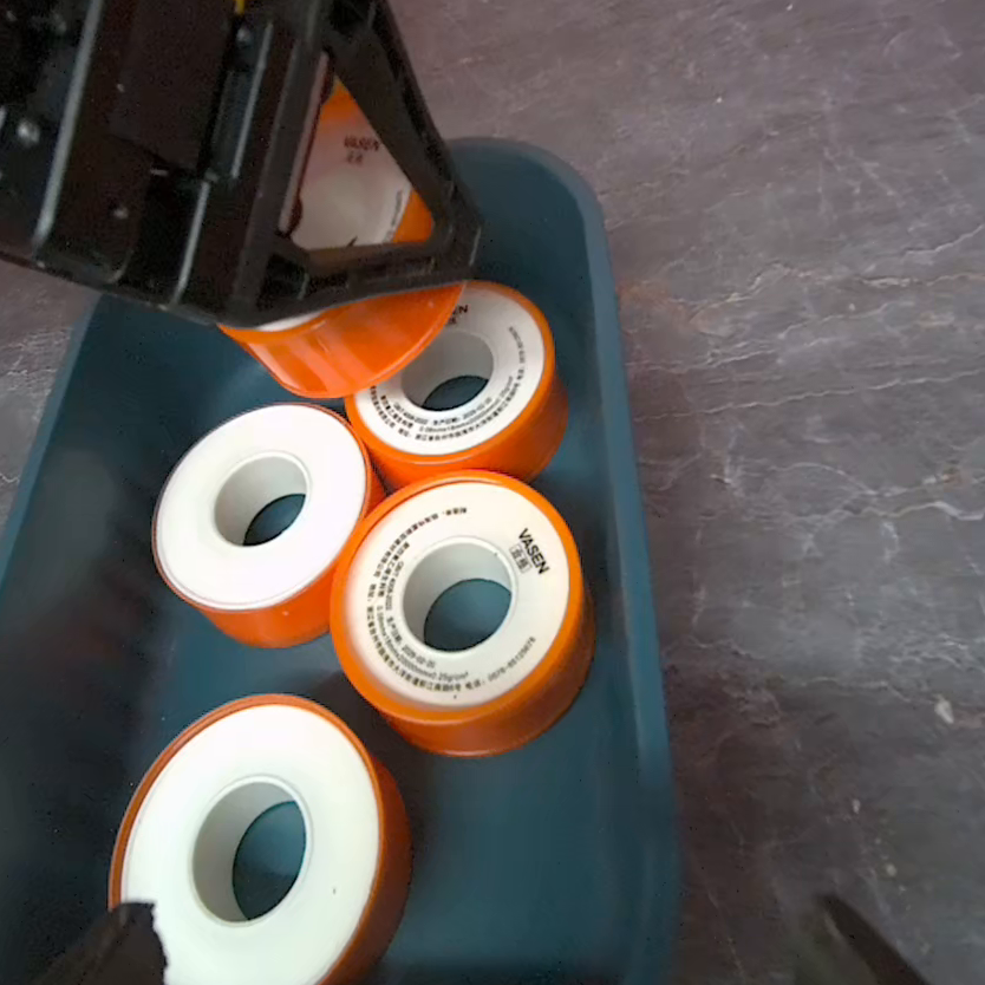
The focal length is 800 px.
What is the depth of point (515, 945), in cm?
19.2
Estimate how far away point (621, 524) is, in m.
0.168
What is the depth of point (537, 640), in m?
0.203
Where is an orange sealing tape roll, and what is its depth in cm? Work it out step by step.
Position in the image: (469, 685)
Edge pixels: (421, 483), (499, 751)
Size in the image = √((499 - 421)² + (751 - 483)²) = 279 px
True size ≈ 7.3 cm
Distance from the camera = focal length × true size / size in the image = 800 × 7.3 / 279 = 20.9 cm
